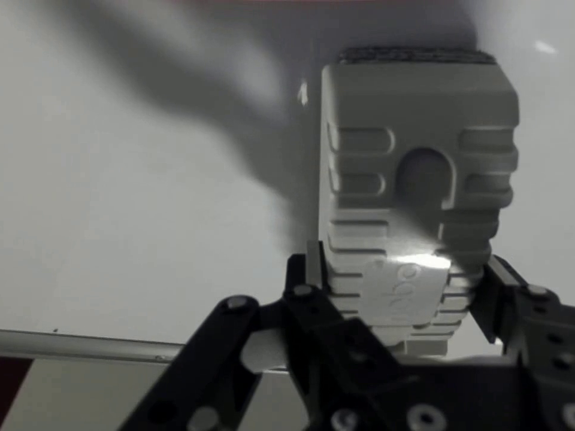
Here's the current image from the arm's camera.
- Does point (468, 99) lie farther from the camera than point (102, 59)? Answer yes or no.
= no
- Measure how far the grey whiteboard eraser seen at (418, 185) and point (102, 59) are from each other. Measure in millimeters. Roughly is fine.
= 124
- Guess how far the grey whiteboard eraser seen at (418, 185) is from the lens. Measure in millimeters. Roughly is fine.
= 131
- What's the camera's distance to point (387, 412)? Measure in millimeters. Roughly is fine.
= 74
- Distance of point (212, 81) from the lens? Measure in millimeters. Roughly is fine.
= 172
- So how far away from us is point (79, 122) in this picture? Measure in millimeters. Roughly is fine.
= 191
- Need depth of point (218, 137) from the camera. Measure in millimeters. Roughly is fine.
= 193
